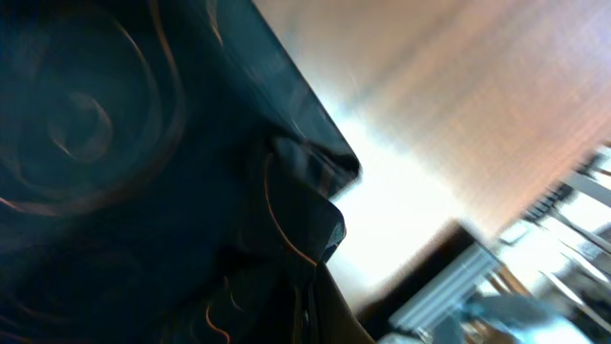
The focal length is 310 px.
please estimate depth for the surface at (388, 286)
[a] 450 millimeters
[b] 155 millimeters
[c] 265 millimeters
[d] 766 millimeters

[c]

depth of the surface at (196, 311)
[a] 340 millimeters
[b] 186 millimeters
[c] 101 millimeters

[b]

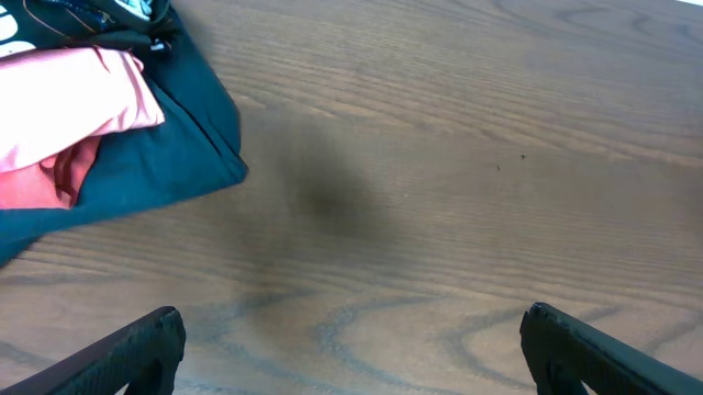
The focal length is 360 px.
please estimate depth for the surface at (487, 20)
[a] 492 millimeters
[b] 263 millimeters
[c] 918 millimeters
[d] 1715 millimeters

[a]

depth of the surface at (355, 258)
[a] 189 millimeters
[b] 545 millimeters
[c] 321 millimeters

[c]

